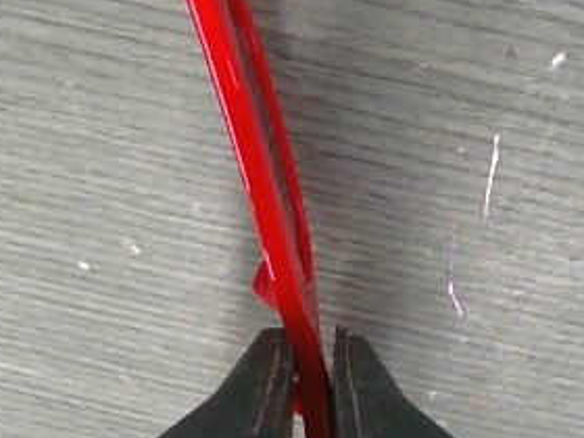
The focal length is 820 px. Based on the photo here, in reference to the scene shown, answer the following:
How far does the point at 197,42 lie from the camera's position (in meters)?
0.158

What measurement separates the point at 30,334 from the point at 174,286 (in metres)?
0.034

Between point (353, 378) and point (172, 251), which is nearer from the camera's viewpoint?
point (353, 378)

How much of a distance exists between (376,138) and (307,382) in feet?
0.171

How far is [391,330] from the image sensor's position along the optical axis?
0.171 meters

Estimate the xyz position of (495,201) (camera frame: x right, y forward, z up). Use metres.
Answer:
(0.040, 0.161, 0.003)

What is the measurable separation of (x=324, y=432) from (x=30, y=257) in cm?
7.6

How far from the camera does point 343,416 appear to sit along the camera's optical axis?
10.6 centimetres

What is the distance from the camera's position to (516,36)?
15.3 cm

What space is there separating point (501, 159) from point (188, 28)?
65mm

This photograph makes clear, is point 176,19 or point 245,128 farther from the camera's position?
point 176,19

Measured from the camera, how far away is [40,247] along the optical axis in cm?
17.2

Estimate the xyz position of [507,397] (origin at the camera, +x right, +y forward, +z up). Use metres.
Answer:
(0.046, 0.172, -0.038)

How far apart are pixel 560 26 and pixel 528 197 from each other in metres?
0.033

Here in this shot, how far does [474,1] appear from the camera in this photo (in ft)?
0.499

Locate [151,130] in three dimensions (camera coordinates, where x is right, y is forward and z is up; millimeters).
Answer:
(-28, 164, 17)

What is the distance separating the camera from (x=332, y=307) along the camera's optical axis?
17.1 cm

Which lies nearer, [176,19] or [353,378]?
[353,378]

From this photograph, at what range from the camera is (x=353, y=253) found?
6.57 inches

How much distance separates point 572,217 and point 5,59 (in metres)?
0.116

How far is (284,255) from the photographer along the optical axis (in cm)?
12.9
